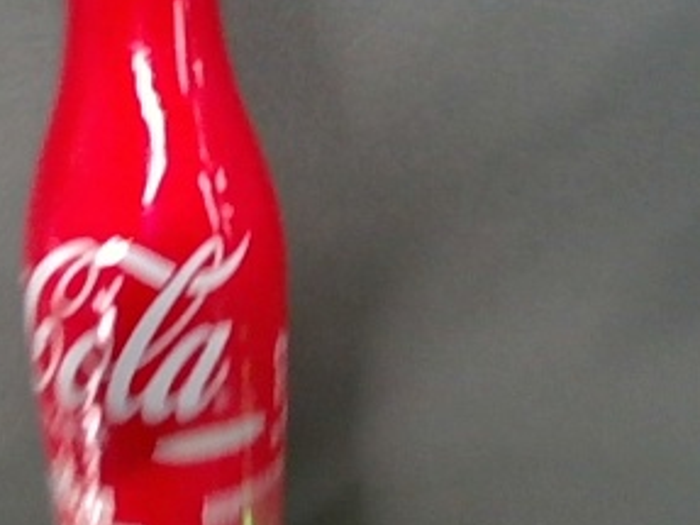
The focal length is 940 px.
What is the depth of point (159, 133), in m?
0.145
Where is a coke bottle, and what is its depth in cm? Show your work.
Location: (162, 396)
Opposite edges: (22, 302), (286, 298)
Size in the image = √((286 − 22)² + (302 − 298)²) = 264 px
Physical size ≈ 4.5 cm
Distance = focal length × physical size / size in the image = 940 × 4.5 / 264 = 16.0 cm
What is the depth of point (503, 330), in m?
0.205
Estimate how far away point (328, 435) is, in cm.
21.2
